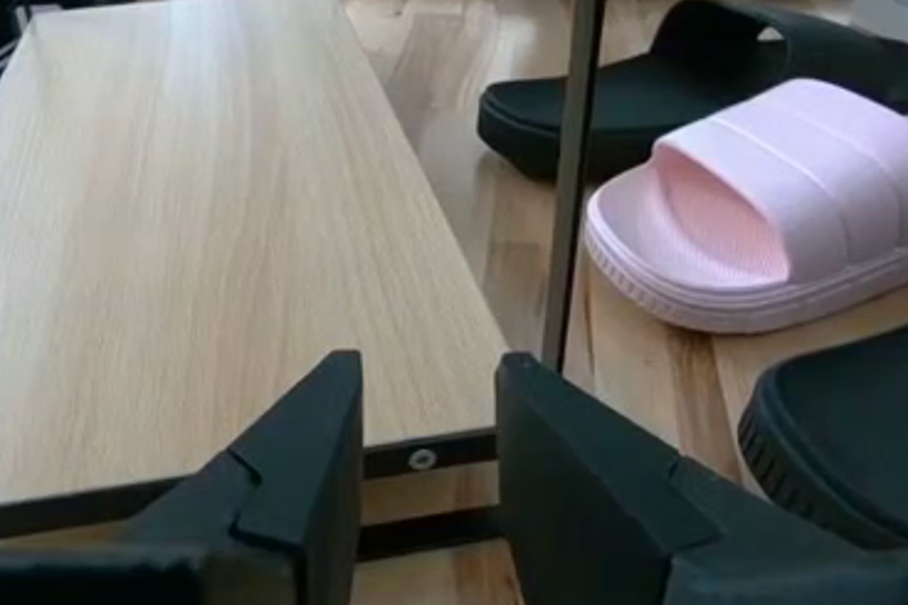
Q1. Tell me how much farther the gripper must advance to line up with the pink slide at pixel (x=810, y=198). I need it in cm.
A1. 18.1 cm

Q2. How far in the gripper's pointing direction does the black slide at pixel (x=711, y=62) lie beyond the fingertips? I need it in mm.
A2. 346 mm

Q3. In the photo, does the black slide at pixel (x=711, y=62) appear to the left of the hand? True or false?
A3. false

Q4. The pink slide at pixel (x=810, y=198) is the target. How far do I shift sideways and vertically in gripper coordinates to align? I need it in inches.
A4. right 5.9 in / down 0.9 in

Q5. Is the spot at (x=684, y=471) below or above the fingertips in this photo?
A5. below

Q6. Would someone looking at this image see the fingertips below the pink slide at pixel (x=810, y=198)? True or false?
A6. true

